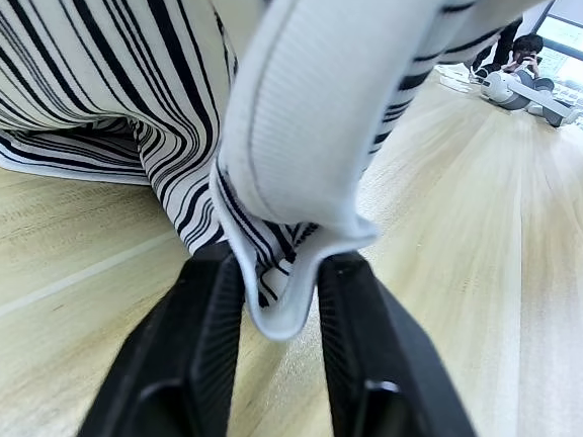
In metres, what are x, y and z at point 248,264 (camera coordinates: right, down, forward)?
(-0.012, 0.012, 0.082)

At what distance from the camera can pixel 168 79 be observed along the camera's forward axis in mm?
98

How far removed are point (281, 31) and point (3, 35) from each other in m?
0.098

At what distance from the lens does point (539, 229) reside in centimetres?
28.0

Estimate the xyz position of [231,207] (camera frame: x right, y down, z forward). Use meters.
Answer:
(-0.017, -0.003, 0.088)

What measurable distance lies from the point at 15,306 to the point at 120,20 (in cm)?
9.9

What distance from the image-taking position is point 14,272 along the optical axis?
0.113 m

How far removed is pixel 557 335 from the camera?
170mm

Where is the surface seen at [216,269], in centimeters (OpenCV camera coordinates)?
(-1.8, 1.2, 7.2)

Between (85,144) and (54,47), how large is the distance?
0.247 ft

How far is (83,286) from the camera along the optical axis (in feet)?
0.384

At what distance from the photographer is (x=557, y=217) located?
313 mm

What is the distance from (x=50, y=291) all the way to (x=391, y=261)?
16.6 cm

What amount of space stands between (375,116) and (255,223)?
4.2cm

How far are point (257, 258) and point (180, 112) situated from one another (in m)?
0.059

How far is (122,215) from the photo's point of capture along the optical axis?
154mm

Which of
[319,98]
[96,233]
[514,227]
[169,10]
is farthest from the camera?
[514,227]

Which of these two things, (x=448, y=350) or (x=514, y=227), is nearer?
(x=448, y=350)

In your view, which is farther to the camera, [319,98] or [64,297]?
[64,297]

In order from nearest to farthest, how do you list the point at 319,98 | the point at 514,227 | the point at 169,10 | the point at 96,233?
1. the point at 319,98
2. the point at 169,10
3. the point at 96,233
4. the point at 514,227

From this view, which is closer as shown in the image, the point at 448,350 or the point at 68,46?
the point at 68,46

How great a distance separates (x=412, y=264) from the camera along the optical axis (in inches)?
7.35

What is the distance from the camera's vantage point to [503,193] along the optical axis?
327mm
